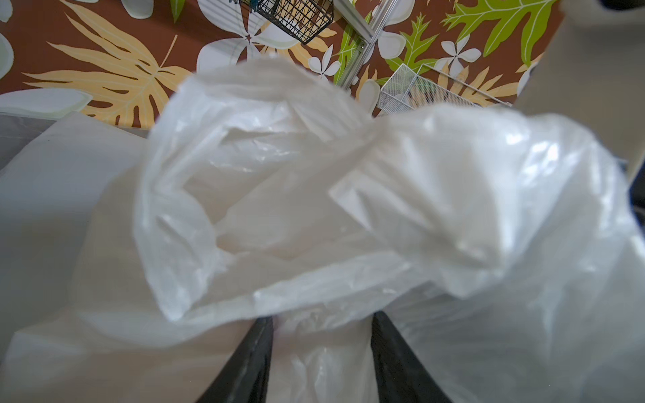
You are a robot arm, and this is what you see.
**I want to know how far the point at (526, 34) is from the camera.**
0.515 m

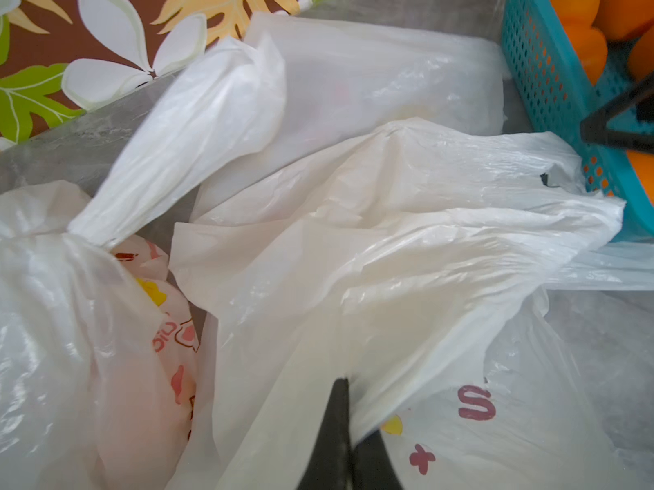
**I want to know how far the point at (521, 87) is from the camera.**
0.306 m

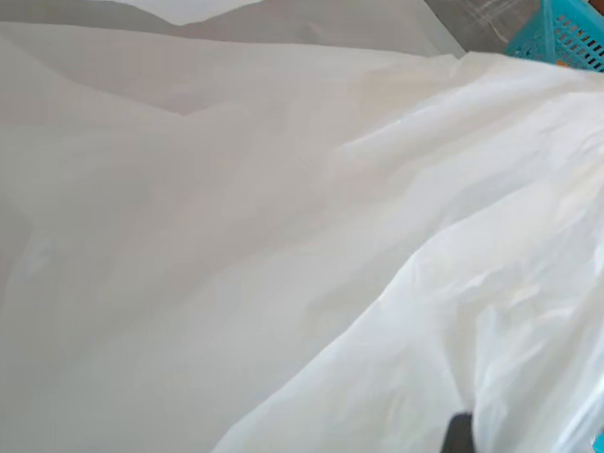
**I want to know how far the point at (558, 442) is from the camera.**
0.085 m

